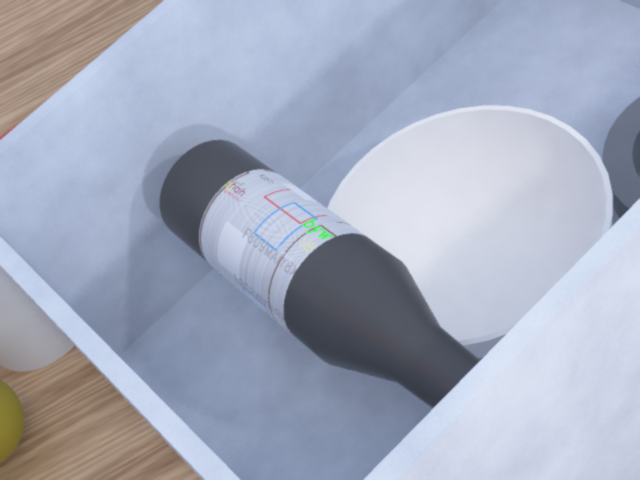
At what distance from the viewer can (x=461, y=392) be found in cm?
42.3

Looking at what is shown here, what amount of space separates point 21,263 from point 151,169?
0.137 m

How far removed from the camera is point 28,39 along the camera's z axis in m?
0.951

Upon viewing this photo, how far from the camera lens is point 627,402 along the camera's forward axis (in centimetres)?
50.2

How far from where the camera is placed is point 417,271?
2.193 ft

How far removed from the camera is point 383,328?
526 millimetres

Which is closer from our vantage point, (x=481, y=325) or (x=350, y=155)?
(x=481, y=325)

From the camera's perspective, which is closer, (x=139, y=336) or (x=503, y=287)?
(x=503, y=287)

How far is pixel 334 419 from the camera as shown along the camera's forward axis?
0.635 m

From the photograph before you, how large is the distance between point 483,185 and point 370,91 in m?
0.112

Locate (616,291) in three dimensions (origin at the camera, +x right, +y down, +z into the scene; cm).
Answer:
(11.2, 2.0, 45.0)

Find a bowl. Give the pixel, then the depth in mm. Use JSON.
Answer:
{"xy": [481, 212], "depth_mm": 677}

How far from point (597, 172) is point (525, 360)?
0.676 feet

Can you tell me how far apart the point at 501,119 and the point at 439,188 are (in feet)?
0.181

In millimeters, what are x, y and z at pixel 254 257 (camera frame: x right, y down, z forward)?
(-32, 8, 573)

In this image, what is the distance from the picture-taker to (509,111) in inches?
25.50

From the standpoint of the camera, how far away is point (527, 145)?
0.656 meters

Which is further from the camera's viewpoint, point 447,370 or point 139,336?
point 139,336
